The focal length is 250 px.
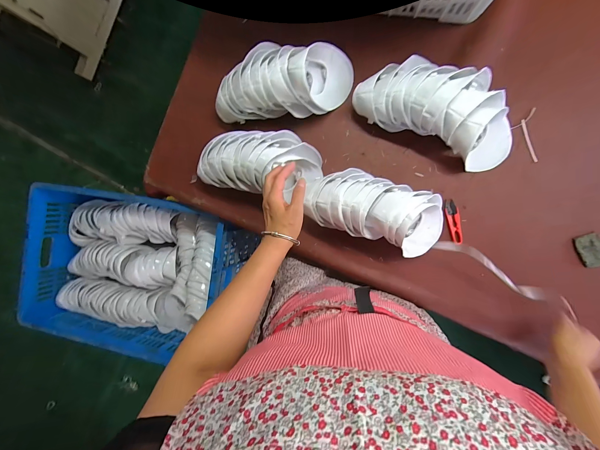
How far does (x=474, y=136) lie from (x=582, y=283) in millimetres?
620

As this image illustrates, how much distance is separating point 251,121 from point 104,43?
1.43m

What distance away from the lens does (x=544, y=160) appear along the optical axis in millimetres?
562

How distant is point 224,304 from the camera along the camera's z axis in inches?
15.06

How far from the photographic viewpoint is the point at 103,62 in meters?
1.43

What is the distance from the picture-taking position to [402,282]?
600 millimetres

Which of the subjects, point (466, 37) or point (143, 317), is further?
point (143, 317)

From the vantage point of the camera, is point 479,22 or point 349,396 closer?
point 349,396

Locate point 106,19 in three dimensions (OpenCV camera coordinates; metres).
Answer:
(-1.029, -1.090, 1.349)

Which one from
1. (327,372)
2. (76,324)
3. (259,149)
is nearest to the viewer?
(327,372)

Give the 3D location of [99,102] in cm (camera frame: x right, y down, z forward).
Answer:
(-117.6, -72.2, 148.9)

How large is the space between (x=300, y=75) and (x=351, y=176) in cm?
23.3

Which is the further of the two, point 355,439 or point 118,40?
point 118,40

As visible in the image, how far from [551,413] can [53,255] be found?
4.138ft

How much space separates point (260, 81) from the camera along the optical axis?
1.755ft

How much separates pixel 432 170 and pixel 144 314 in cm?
98.2

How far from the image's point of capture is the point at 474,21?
21.83 inches

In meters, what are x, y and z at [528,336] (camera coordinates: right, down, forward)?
(0.492, 0.239, 0.546)

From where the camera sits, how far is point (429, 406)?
16.8 centimetres

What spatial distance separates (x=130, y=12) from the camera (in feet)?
4.54

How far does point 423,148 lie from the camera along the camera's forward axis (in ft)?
1.92

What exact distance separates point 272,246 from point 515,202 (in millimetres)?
571

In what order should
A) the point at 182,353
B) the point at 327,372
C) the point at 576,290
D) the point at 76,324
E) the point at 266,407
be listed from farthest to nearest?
the point at 76,324
the point at 576,290
the point at 182,353
the point at 327,372
the point at 266,407
